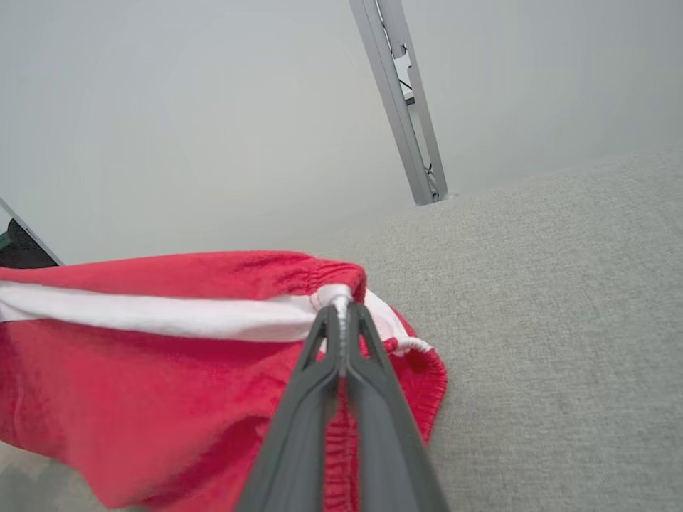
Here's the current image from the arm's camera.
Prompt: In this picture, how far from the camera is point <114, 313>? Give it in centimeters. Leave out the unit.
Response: 17.0

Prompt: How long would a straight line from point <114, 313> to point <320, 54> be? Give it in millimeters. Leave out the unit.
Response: 559

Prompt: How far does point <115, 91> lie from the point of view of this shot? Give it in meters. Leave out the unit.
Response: 0.679

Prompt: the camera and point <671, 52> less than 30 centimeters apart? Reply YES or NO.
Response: NO.

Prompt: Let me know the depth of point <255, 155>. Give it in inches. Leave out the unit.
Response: 27.6

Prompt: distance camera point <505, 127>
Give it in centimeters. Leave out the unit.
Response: 59.7

